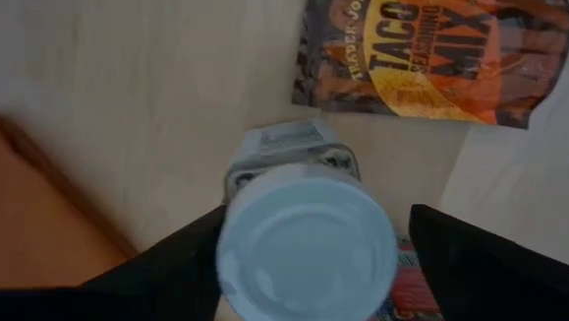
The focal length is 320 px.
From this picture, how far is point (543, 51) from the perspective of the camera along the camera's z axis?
14.3cm

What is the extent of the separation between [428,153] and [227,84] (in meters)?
0.119

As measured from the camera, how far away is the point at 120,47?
0.162m

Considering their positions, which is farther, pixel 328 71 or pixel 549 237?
pixel 549 237

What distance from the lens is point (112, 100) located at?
0.168 m

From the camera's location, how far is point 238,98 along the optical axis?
0.557ft

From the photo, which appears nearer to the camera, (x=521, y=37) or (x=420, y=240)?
(x=420, y=240)

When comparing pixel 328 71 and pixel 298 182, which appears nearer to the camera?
pixel 298 182

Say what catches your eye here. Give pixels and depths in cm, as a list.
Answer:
- orange taco packet (439, 46): 15.3 cm
- white-lidded bagel seasoning jar (307, 253): 7.5 cm

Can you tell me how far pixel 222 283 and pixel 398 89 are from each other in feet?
0.428

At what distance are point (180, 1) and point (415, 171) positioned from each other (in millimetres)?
155

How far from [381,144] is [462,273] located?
0.109 metres

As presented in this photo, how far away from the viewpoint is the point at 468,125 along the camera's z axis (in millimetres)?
178

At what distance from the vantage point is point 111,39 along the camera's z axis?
0.161m

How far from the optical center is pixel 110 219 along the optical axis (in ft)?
0.605

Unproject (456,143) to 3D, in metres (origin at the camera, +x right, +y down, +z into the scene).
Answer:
(0.100, -0.010, 0.180)

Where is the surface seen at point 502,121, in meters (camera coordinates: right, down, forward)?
(0.113, -0.020, 0.160)

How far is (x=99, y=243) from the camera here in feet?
0.571
